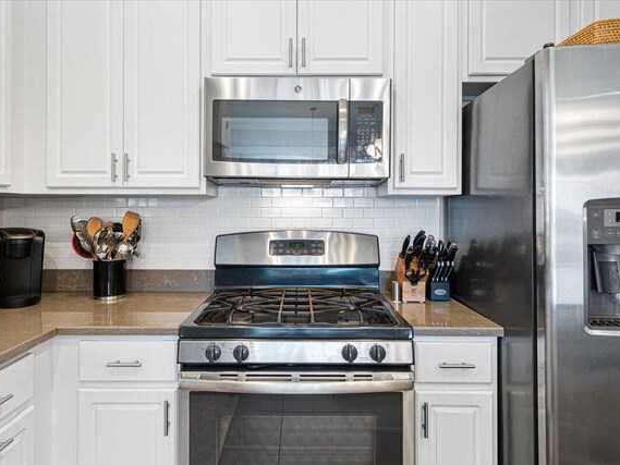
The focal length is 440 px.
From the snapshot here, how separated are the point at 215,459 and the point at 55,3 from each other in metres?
1.92

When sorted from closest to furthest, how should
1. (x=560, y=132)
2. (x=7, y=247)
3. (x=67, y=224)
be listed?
(x=560, y=132), (x=7, y=247), (x=67, y=224)

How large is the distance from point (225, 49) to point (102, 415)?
1494mm

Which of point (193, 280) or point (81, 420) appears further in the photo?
point (193, 280)

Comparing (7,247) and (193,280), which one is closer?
(7,247)

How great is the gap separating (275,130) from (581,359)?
1349 mm

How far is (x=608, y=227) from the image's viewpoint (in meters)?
1.32

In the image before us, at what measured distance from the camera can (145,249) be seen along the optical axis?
2.20 m

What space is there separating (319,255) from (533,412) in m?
1.08

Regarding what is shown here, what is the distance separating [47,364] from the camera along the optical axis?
1498 millimetres

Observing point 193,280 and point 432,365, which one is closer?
point 432,365

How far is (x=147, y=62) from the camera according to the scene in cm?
187

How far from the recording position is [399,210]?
2220mm

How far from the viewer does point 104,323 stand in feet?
5.17

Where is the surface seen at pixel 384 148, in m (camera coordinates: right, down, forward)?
(0.31, -0.35, 1.85)

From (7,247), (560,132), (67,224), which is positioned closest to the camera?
(560,132)

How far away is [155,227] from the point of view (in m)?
2.20

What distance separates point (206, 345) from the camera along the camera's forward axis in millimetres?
1511

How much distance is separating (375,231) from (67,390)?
4.80 ft

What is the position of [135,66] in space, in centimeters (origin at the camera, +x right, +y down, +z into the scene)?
(-74, -70, 187)

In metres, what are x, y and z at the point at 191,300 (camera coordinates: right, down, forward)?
(-0.54, 0.31, 2.01)

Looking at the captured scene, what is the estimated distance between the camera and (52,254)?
218cm

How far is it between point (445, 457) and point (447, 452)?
0.02 meters
